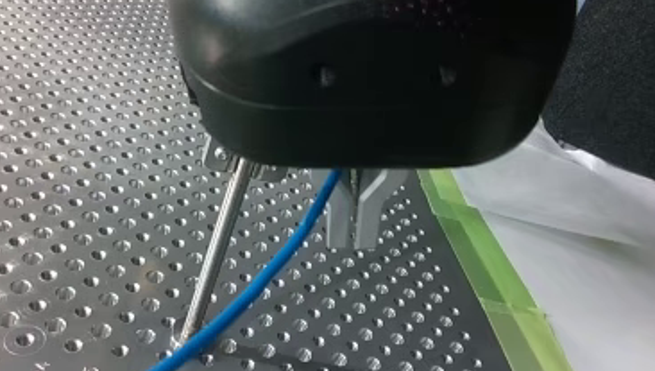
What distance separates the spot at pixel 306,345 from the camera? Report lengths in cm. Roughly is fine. about 29 centimetres
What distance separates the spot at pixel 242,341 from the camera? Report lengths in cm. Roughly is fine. about 27 centimetres
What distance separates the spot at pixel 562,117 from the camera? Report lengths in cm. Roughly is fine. about 82 centimetres
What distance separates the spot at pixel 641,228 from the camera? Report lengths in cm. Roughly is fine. about 60 centimetres
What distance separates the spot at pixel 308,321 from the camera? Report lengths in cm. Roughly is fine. about 30 centimetres
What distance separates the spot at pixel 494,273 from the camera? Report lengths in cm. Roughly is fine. about 41 centimetres
